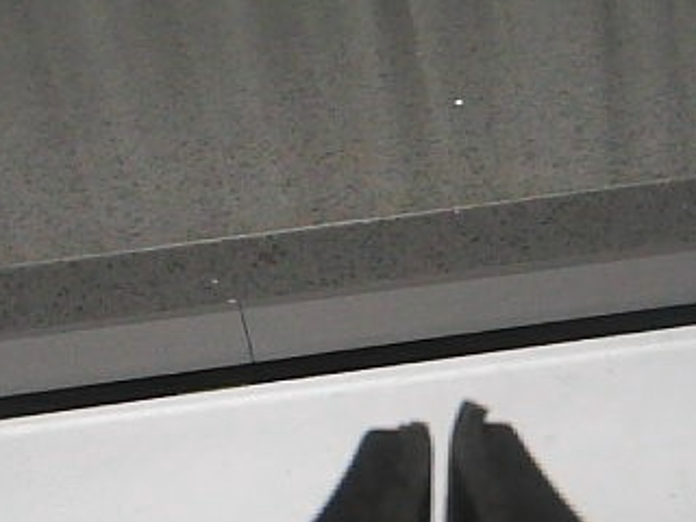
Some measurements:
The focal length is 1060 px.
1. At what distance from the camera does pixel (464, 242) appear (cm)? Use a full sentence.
In this image, the depth of pixel (464, 242) is roughly 56.9 cm.
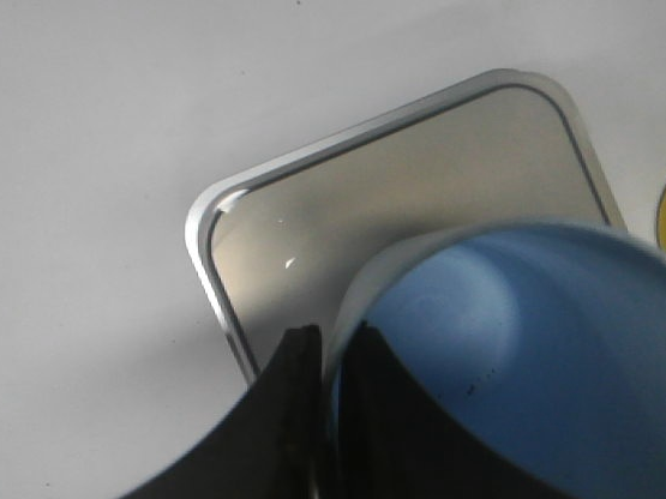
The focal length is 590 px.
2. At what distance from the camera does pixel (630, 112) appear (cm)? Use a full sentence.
In this image, the depth of pixel (630, 112) is roughly 25.0 cm.
